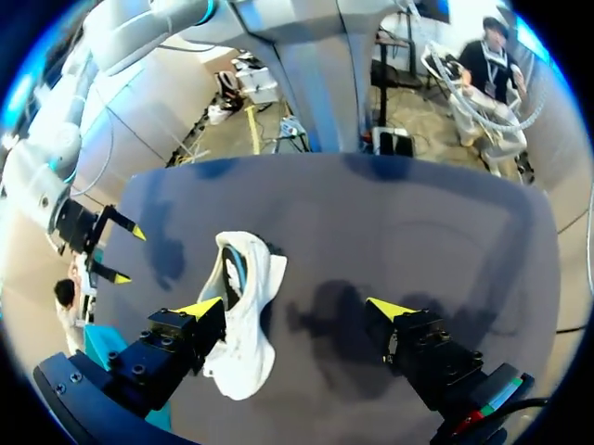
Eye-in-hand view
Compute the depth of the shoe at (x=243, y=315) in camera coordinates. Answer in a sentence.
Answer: The depth of the shoe at (x=243, y=315) is 0.233 m.
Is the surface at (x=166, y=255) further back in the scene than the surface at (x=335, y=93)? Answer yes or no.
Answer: no
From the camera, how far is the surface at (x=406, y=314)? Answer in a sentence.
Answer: From the lens, the surface at (x=406, y=314) is about 0.076 m away.
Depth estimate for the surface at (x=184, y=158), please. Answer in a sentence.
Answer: Seen from the camera, the surface at (x=184, y=158) lies at a depth of 1.942 m.
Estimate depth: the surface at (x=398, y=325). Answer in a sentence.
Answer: Looking through the camera, the surface at (x=398, y=325) is about 0.068 m away.
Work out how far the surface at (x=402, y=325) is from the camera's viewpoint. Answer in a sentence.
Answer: Relative to the camera, the surface at (x=402, y=325) sits at a depth of 0.067 m.
